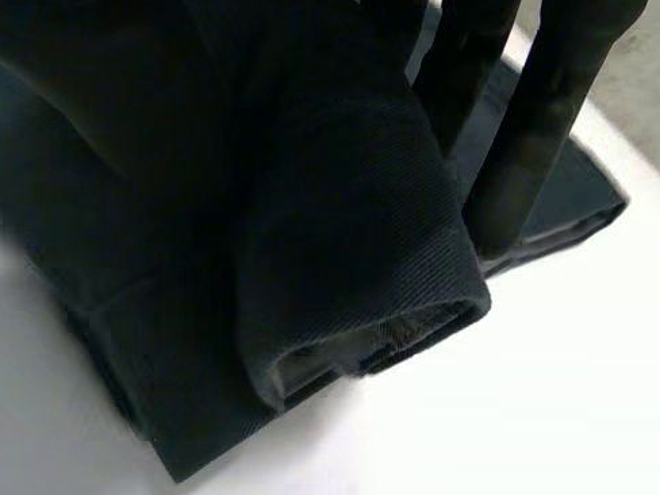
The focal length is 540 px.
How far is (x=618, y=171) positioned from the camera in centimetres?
56.2

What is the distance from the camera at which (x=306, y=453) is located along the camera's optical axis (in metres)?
0.200

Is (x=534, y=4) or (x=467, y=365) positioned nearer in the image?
(x=467, y=365)

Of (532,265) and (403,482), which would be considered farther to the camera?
(532,265)

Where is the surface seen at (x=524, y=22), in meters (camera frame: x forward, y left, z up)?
(0.686, -0.251, 0.292)

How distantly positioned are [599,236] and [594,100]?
13.10 inches

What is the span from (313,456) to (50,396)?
9.4 cm

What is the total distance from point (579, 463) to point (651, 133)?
1.767ft

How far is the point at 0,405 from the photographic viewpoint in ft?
0.538

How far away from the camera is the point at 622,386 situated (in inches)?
12.27

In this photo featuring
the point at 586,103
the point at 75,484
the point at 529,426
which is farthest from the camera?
the point at 586,103

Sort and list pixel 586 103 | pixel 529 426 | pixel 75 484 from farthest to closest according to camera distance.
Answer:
pixel 586 103, pixel 529 426, pixel 75 484

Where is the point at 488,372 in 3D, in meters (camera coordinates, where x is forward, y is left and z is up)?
(0.264, -0.078, -0.062)

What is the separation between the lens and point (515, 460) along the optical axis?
24.4cm

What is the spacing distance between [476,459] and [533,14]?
2.043 feet

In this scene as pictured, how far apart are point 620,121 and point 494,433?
566 mm

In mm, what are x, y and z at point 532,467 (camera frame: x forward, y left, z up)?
(246, -93, -101)

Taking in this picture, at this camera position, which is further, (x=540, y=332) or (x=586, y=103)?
(x=586, y=103)

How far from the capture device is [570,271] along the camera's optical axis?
0.359m

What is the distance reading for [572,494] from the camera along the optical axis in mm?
250

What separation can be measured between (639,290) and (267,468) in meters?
0.329

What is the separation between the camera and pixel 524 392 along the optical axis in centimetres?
26.8

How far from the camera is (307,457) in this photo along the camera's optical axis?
199mm
